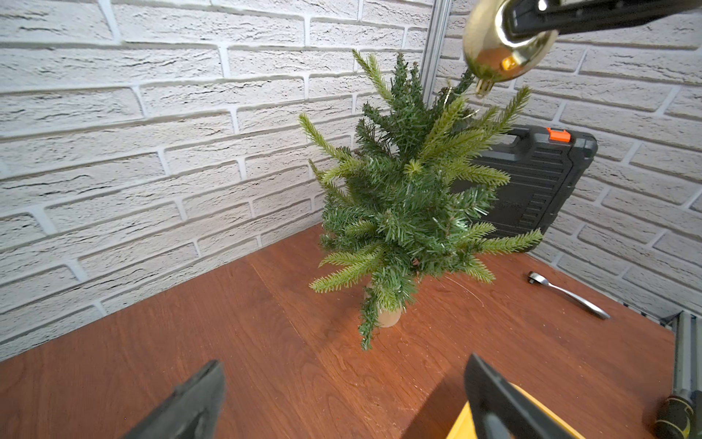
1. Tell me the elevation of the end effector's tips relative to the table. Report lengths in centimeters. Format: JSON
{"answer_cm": 32.0}
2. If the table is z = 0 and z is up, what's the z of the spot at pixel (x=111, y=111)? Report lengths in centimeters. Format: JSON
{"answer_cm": 30.8}
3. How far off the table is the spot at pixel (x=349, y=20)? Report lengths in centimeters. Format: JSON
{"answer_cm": 42.9}
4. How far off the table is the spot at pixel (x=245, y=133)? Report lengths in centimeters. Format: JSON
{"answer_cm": 24.7}
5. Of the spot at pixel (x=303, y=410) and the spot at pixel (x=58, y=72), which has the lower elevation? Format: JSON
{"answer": "spot at pixel (x=303, y=410)"}
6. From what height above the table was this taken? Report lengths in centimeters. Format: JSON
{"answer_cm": 41.7}
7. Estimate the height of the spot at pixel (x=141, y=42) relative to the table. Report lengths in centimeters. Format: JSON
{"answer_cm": 38.7}
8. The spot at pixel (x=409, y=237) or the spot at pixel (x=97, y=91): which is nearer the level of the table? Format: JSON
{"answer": "spot at pixel (x=409, y=237)"}
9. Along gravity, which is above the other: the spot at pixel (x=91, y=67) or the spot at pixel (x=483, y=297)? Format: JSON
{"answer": "spot at pixel (x=91, y=67)"}
